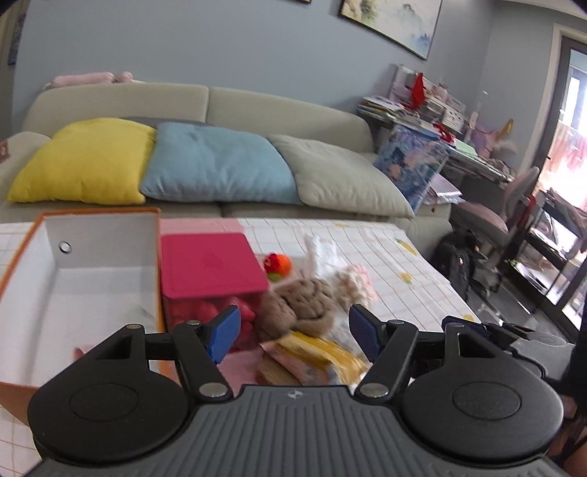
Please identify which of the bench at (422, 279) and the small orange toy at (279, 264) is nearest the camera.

the small orange toy

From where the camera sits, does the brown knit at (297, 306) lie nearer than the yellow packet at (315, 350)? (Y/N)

N

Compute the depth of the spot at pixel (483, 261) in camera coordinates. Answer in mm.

1590 millimeters

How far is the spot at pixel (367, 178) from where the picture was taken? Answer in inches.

34 inches

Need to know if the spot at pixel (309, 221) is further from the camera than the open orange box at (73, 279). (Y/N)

Y

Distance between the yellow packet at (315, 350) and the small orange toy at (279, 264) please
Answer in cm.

21 centimeters

